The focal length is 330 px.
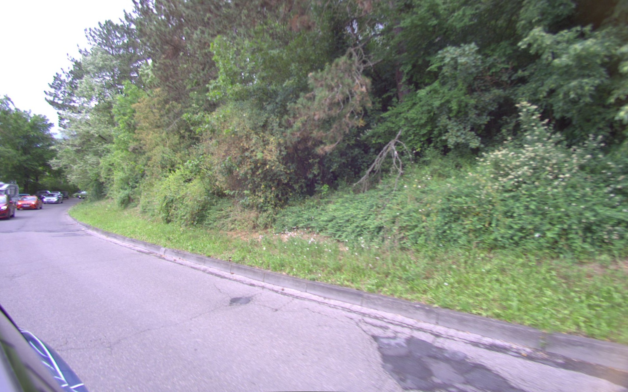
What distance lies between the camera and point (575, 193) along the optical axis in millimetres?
4553

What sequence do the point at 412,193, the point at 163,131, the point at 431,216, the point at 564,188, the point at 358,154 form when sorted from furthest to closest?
the point at 163,131
the point at 358,154
the point at 412,193
the point at 431,216
the point at 564,188

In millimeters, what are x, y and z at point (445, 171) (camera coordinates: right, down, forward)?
(2961, -507, 7097)

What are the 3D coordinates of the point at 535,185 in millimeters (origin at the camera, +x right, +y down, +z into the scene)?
(3496, -146, 5032)

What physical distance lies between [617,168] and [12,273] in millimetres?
11327

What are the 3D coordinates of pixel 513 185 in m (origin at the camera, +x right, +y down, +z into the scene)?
(3.22, -0.15, 5.15)

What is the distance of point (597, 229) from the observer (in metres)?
4.34

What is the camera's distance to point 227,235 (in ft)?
29.2

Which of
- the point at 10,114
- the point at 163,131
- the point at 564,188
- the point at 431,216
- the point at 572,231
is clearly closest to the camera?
the point at 572,231

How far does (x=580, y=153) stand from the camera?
5086 millimetres

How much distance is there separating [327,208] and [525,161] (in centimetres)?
409

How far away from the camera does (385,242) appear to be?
19.2ft

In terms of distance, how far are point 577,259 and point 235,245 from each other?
6191mm

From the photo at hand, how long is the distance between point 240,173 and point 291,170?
51.5 inches

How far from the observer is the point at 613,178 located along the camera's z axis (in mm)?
4693

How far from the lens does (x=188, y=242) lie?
28.9 feet

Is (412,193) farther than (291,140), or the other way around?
(291,140)

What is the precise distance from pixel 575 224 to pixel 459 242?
1.50 m

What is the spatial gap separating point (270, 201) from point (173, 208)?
122 inches

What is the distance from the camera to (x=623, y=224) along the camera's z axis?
13.9 feet

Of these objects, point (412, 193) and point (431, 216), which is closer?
point (431, 216)

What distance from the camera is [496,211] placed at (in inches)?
203
